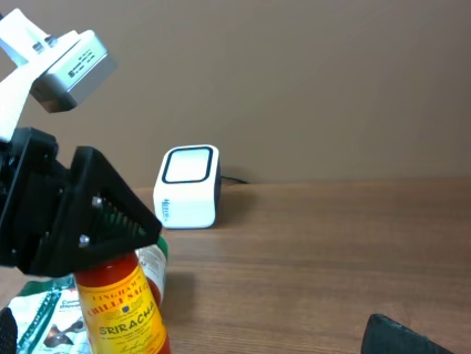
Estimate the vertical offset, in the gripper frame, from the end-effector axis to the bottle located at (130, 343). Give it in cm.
A correction of 12 cm down.
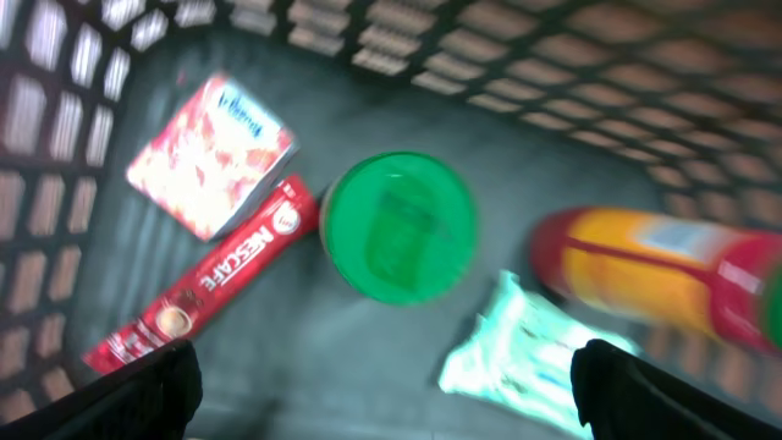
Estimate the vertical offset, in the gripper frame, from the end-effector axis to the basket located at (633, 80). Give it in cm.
A correction of 5 cm up.
